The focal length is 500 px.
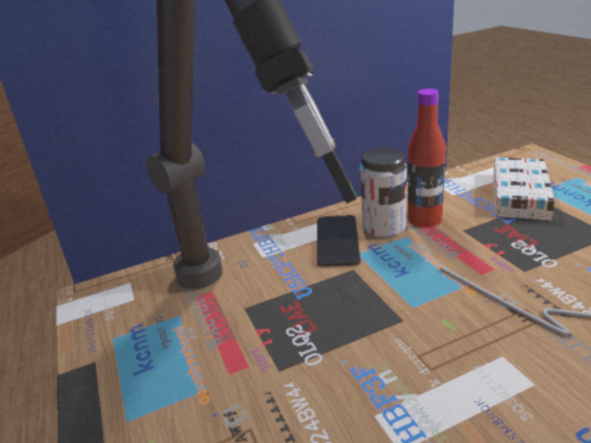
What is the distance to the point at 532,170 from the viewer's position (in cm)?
93.2

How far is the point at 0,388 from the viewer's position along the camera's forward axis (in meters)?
1.82

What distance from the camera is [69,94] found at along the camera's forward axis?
0.95 meters

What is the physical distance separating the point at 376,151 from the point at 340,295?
0.25 meters

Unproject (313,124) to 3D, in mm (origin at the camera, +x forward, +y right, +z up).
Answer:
(445, 16, 87)

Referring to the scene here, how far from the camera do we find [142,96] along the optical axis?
1.01 metres

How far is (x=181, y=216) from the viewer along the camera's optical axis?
0.73m

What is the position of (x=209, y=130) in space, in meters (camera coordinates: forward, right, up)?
(1.100, -0.192, 0.203)

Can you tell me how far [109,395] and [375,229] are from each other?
0.47m

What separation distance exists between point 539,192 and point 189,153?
0.59 metres

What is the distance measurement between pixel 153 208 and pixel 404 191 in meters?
0.59

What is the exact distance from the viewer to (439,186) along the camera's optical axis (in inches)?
32.87

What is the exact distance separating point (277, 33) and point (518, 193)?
59.6cm

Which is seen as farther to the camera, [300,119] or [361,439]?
[361,439]

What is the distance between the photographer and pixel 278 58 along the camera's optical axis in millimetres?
425

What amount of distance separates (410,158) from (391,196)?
73 millimetres

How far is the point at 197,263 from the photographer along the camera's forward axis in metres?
0.77

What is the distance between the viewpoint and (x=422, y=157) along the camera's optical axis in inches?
31.66

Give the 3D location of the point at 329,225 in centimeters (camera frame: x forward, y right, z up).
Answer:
(89.0, 6.0, -0.5)
